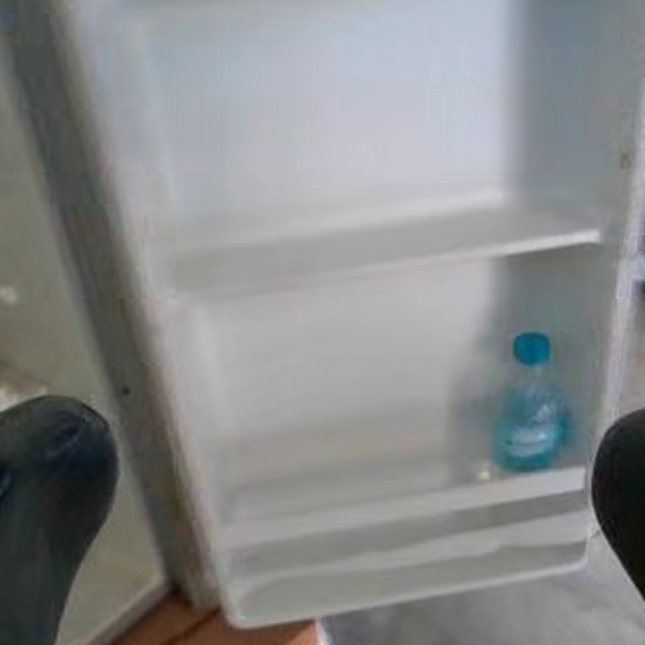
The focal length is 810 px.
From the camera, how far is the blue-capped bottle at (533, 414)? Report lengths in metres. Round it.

0.68 m

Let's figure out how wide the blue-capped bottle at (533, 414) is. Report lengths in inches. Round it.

2 in

